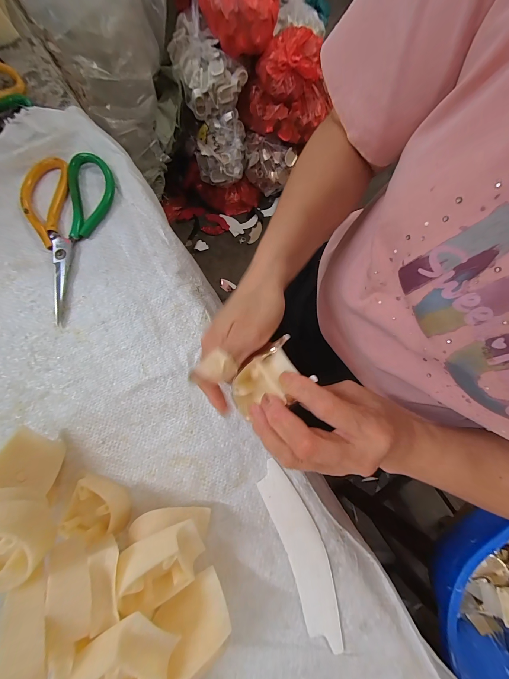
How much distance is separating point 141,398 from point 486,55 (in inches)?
13.33

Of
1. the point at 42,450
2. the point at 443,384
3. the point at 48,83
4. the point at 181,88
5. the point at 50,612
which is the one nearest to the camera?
the point at 50,612

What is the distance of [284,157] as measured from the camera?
92.9 centimetres

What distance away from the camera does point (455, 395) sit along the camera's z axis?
0.209m

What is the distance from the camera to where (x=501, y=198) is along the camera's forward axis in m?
0.144

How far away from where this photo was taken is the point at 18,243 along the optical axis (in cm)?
28.8

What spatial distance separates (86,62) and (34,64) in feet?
1.370

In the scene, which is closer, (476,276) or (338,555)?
(476,276)

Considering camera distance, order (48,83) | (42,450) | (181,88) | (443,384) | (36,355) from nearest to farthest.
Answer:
(443,384) < (42,450) < (36,355) < (48,83) < (181,88)

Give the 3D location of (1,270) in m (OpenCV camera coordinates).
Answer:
(-0.279, -0.076, 0.284)

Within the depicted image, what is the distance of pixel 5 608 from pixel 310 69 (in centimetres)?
116.8

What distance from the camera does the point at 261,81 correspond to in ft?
2.543

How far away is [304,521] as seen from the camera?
237 mm

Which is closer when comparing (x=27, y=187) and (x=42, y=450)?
(x=42, y=450)

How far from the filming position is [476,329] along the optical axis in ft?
0.565

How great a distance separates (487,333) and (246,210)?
3.585 feet

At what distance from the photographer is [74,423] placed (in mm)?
256

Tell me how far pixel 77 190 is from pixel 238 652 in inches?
18.88

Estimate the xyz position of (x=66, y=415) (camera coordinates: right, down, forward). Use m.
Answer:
(-0.187, 0.076, 0.257)

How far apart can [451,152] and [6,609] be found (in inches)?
15.20

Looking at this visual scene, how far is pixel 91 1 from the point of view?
1.876 ft

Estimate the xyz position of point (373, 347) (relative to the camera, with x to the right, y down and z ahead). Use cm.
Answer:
(11.6, 0.8, 25.0)

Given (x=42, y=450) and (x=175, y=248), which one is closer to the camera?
(x=42, y=450)
